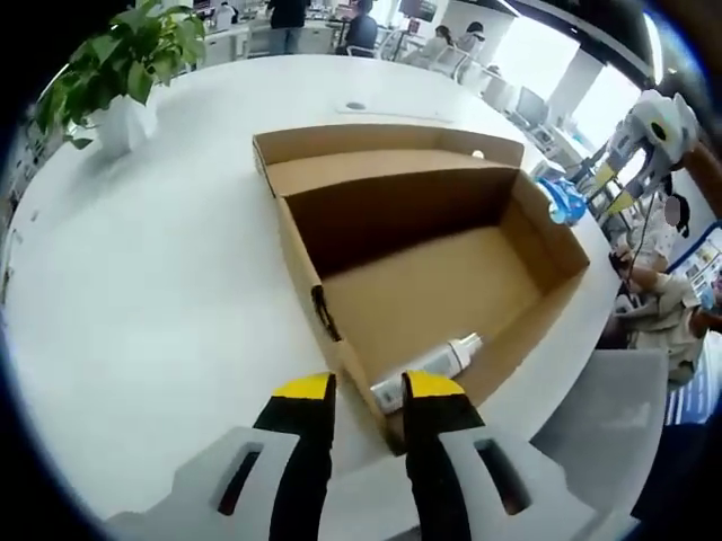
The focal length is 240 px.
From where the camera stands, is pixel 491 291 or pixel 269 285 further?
pixel 491 291

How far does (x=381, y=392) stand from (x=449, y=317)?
10.5 cm

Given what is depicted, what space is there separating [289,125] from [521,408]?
500 millimetres

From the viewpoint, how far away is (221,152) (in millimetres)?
262

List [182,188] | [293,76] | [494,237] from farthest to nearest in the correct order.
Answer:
[293,76] > [494,237] > [182,188]

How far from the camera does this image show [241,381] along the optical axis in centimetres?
15.1

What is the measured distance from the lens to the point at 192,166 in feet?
0.786

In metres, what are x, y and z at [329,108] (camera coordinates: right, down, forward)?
(-0.075, -0.302, 0.373)

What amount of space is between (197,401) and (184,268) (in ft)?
0.405

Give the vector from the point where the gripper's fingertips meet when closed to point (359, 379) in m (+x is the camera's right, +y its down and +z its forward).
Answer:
(-0.002, -0.003, -0.030)

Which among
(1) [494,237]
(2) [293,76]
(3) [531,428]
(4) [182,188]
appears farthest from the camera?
(2) [293,76]

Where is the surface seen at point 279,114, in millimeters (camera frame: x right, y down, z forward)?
(-159, -272, 334)

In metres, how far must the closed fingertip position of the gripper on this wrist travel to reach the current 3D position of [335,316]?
0.072

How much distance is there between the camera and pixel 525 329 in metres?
0.185

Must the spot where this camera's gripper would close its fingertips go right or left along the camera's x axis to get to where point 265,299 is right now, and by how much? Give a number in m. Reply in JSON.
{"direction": "left", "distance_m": 0.085}

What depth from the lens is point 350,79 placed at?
496mm

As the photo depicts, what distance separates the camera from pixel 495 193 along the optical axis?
26.2cm

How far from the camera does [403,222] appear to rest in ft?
0.718

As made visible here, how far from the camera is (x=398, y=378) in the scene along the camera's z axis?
154mm

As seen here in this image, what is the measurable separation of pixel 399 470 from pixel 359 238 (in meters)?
0.205

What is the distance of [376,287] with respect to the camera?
0.695ft

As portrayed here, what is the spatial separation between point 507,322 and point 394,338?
0.135 m

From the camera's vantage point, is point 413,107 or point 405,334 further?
point 413,107

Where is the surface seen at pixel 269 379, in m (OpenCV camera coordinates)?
(-0.077, 0.085, 0.157)

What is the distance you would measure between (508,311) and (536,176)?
350mm

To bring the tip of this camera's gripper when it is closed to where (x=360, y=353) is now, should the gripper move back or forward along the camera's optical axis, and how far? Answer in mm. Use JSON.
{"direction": "forward", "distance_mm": 56}

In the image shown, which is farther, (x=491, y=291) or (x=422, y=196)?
(x=491, y=291)
